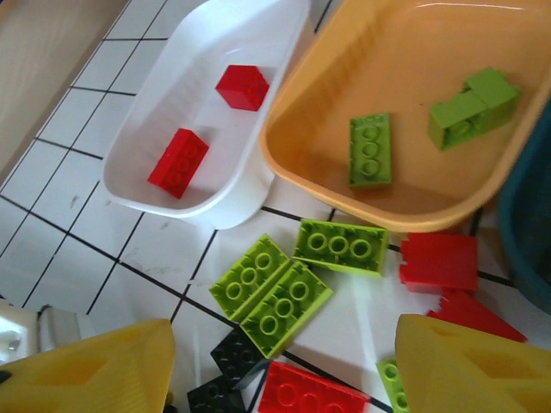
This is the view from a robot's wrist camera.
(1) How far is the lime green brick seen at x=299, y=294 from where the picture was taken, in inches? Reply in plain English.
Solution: The camera sees the lime green brick seen at x=299, y=294 at a depth of 9.6 in.
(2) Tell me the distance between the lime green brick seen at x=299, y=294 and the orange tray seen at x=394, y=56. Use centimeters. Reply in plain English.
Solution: Measured point to point, the lime green brick seen at x=299, y=294 and the orange tray seen at x=394, y=56 are 23.2 cm apart.
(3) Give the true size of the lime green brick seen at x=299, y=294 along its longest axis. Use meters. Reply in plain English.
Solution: The overall length of the lime green brick seen at x=299, y=294 works out to 0.063 m.
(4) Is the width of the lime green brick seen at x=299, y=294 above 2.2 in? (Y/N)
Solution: N
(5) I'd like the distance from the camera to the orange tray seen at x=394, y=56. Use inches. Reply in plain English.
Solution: The estimated depth of the orange tray seen at x=394, y=56 from the camera is 12.2 in.
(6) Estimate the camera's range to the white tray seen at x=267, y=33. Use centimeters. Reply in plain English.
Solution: The white tray seen at x=267, y=33 has a depth from the camera of 36.8 cm.
